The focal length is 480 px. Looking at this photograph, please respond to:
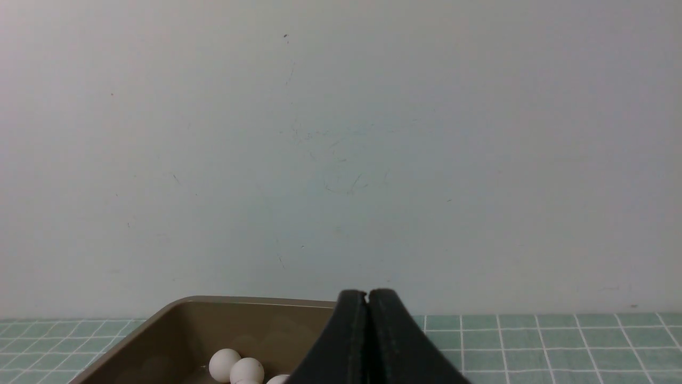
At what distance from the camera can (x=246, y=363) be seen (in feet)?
1.852

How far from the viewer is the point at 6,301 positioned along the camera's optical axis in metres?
0.855

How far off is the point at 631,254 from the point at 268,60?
50.2cm

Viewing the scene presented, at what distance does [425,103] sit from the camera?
1.863ft

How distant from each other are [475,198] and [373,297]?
518mm

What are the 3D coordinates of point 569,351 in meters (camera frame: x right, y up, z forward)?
(0.256, -0.176, 0.570)

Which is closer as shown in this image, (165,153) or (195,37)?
(195,37)

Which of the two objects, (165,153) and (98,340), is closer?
(165,153)

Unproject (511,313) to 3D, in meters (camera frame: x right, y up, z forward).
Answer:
(0.218, -0.153, 0.660)

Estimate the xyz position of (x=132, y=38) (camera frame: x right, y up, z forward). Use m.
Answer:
(-0.273, 0.203, 0.607)

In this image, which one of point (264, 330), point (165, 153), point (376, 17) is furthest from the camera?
point (165, 153)

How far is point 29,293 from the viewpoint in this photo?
0.833m

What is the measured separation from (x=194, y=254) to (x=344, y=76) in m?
0.356

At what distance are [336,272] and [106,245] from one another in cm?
36.5

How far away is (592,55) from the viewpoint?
0.516m

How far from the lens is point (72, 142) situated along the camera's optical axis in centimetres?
68.8

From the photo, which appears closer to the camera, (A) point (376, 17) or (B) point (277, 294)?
(A) point (376, 17)

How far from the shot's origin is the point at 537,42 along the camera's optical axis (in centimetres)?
52.0

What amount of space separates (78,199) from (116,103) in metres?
0.176

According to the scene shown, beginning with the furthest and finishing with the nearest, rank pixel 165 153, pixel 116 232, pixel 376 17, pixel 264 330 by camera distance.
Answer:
pixel 116 232
pixel 165 153
pixel 264 330
pixel 376 17

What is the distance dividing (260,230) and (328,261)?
0.107 metres

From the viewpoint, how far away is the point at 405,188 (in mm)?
616

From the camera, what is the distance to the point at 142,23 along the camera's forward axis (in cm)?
59.8
